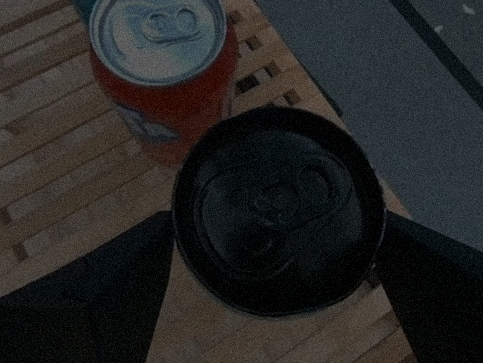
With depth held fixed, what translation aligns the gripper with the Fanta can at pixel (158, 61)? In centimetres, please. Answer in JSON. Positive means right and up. {"right_cm": -4, "up_cm": 4}
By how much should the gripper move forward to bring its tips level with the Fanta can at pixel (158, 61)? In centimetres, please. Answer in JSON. {"value_cm": 5}
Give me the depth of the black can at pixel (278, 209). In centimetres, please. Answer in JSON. {"value_cm": 9}
